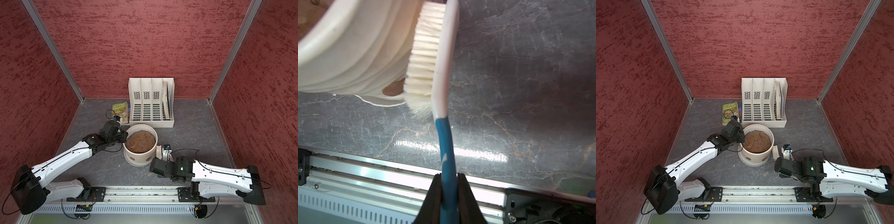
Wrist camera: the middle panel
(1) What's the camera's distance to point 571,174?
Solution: 19.6 cm
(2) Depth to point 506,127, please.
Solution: 21.0 cm
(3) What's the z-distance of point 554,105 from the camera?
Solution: 19.6 cm
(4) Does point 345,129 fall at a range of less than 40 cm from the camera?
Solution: yes
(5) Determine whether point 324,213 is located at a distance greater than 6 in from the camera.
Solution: yes
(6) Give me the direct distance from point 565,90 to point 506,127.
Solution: 10.4 cm
